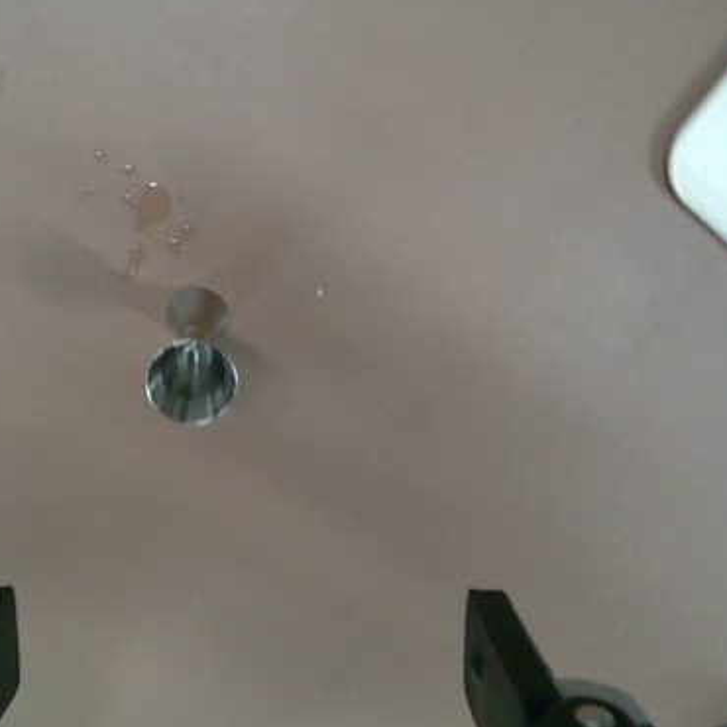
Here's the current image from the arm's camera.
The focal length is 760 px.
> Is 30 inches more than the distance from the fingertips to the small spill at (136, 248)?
Yep
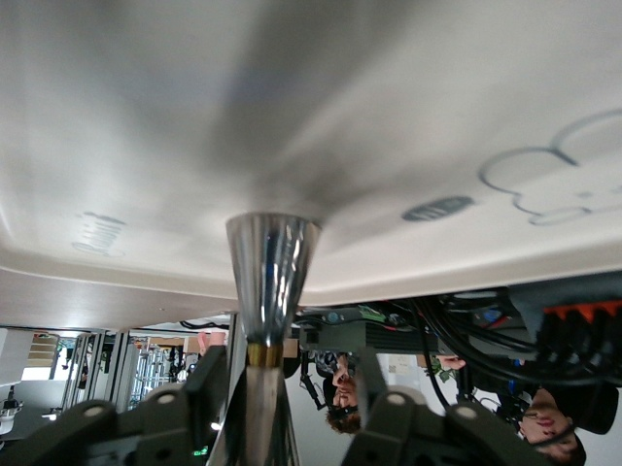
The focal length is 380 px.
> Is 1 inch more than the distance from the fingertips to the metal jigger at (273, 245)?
Nope
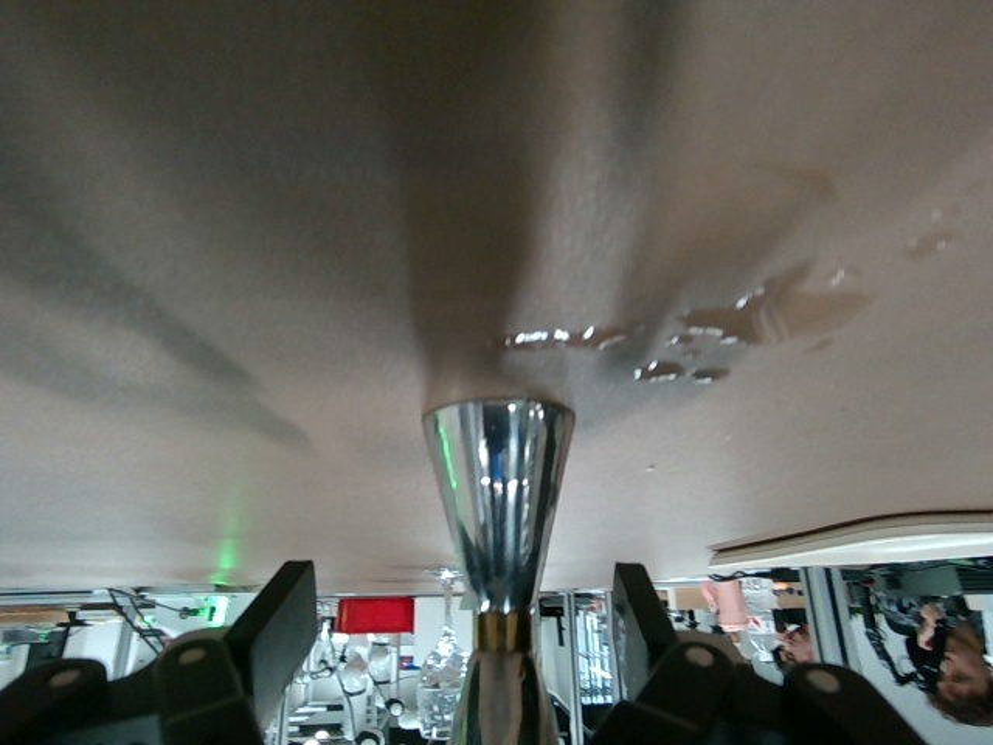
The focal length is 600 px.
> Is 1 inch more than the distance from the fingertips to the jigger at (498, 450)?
Nope
